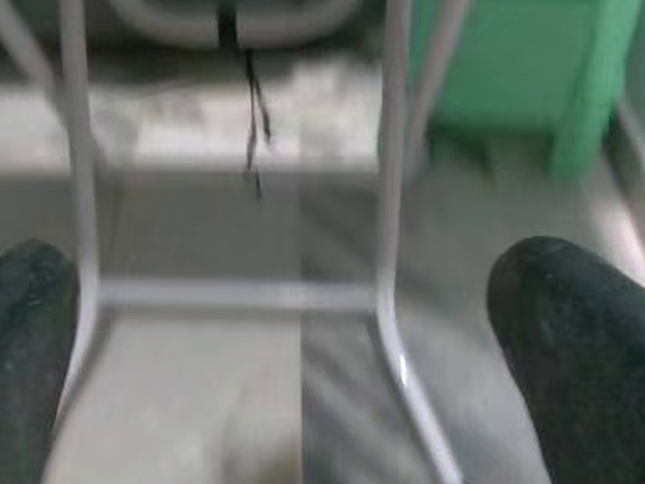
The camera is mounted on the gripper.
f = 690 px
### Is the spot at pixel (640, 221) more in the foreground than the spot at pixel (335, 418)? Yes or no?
no

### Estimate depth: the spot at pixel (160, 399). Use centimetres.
Somewhere near 86.4 cm.

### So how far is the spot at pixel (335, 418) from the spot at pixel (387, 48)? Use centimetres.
It's about 44.4 cm.

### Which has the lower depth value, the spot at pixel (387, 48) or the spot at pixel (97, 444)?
The spot at pixel (387, 48), it seems.

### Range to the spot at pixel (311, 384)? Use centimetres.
88.7 cm.

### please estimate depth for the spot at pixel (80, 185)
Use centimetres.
I'd estimate 74.8 cm.

